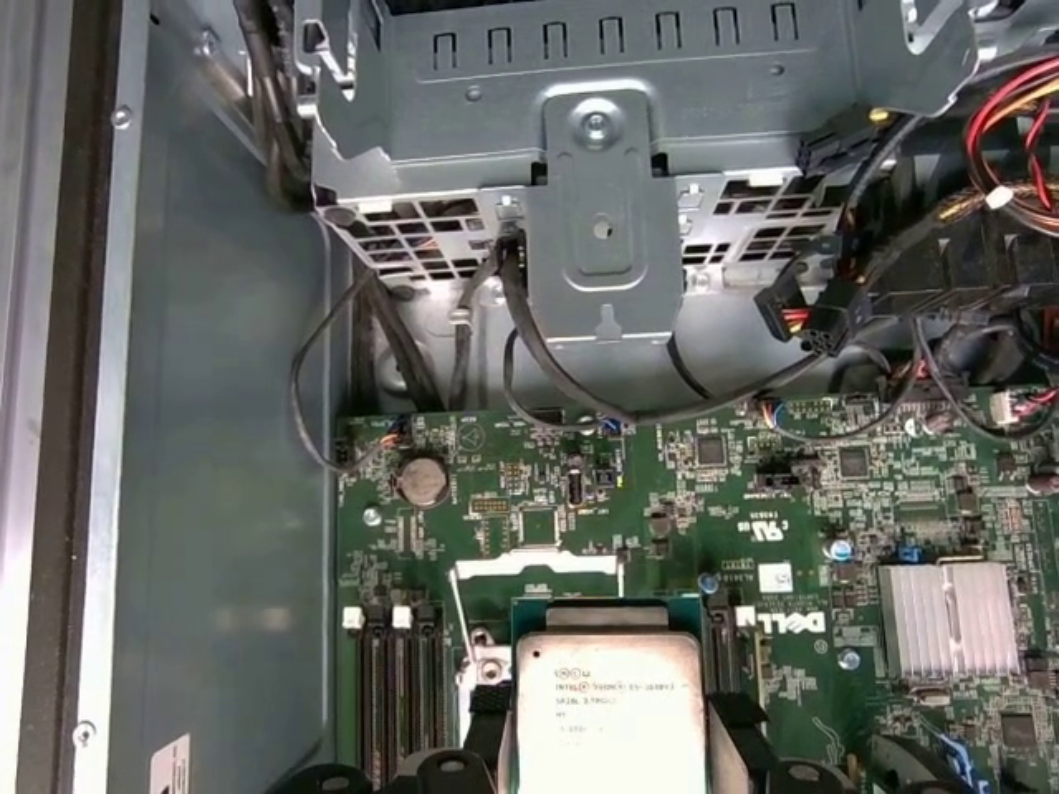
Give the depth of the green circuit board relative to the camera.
27 centimetres

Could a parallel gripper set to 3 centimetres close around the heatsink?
no

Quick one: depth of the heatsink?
25 centimetres

